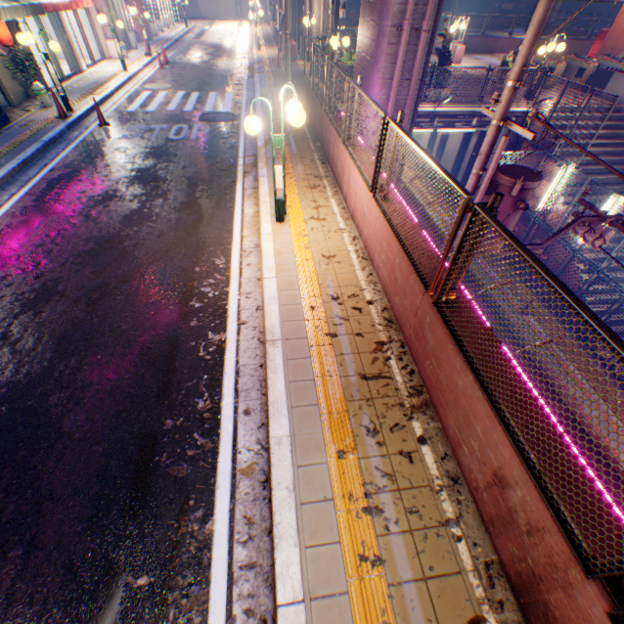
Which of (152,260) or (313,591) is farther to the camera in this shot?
(152,260)

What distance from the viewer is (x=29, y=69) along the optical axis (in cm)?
1213

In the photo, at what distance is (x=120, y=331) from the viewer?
4739 mm

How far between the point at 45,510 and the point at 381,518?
334cm

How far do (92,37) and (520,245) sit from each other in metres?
26.2

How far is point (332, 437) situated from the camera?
351 cm

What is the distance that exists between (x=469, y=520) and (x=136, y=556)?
315 centimetres

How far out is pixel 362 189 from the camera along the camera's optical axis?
19.3 feet

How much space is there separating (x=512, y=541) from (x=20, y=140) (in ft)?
46.8

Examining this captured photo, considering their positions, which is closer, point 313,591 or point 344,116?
point 313,591

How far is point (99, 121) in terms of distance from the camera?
37.6ft

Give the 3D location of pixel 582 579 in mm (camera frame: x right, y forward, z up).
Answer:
(1710, 1979, -1690)

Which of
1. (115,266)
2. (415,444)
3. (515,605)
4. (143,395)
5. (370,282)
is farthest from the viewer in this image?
(115,266)

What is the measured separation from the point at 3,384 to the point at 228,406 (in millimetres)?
2956

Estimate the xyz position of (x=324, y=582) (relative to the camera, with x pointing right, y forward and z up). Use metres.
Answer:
(0.10, 2.66, -2.30)

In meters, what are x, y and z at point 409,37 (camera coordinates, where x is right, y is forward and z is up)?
(2.69, 8.65, 7.59)

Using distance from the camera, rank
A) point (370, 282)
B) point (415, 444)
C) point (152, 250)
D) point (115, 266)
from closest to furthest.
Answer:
point (415, 444), point (370, 282), point (115, 266), point (152, 250)

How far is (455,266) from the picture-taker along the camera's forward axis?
3044 millimetres

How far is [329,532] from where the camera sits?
291cm

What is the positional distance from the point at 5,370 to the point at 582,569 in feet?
20.5

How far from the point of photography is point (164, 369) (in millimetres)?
4302

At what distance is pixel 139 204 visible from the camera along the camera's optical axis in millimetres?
7379

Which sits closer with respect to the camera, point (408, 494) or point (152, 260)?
point (408, 494)
